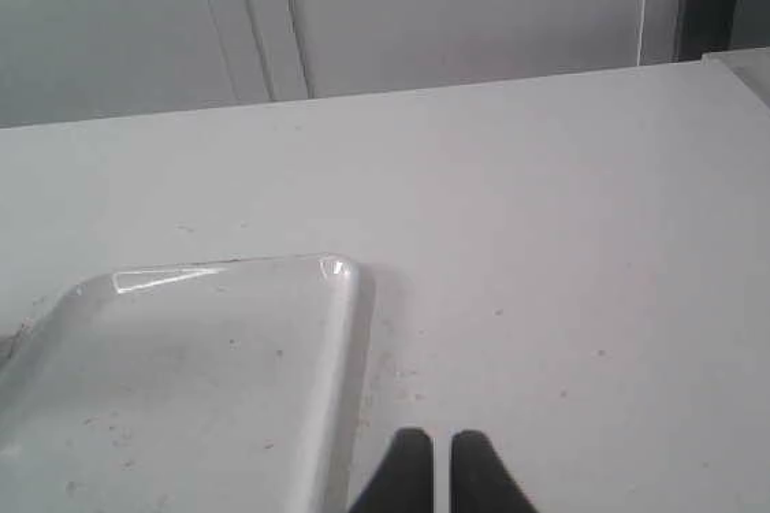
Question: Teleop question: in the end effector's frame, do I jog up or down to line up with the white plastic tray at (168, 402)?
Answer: down

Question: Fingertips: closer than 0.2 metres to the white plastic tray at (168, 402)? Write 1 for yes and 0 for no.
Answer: 0

